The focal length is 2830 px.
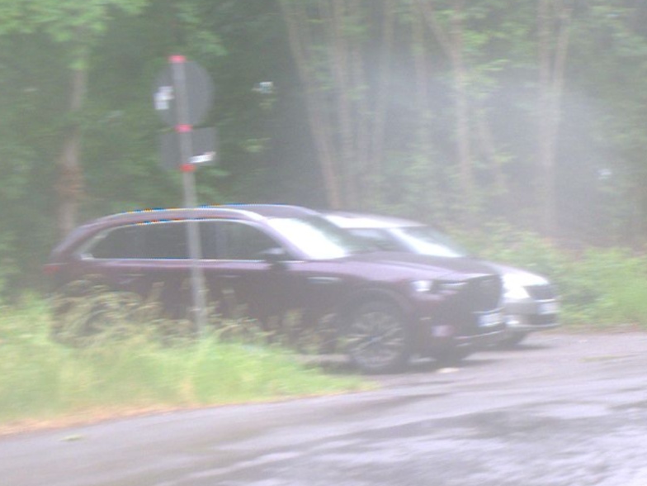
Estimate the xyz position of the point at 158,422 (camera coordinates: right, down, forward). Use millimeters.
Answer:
(-1124, 1217, 19253)

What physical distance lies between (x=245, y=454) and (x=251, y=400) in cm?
522

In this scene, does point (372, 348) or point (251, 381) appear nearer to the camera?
point (251, 381)

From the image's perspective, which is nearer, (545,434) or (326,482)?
(326,482)

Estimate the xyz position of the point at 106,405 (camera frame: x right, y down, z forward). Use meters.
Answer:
(-1.53, 1.13, 19.86)

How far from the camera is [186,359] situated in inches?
840

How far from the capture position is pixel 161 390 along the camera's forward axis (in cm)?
2071

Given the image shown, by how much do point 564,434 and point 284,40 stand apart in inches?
1632

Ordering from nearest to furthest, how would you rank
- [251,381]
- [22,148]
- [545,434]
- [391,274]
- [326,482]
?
[326,482], [545,434], [251,381], [391,274], [22,148]

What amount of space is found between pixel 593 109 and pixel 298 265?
2533cm

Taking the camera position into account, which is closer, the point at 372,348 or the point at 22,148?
the point at 372,348

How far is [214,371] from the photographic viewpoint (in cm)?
2165

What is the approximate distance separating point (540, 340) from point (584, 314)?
494 centimetres

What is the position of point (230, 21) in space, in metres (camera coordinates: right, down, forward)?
(-1.76, -4.18, 53.78)

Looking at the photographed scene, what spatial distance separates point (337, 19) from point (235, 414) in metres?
33.0

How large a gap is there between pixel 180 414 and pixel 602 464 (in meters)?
5.35

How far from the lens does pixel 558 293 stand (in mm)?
31314

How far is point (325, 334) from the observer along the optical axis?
24263mm

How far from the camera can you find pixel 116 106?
48.4m

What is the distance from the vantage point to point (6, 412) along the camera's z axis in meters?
19.0

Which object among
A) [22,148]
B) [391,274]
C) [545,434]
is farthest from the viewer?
[22,148]

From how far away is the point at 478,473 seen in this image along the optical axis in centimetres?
1496

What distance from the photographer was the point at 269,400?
70.9 feet
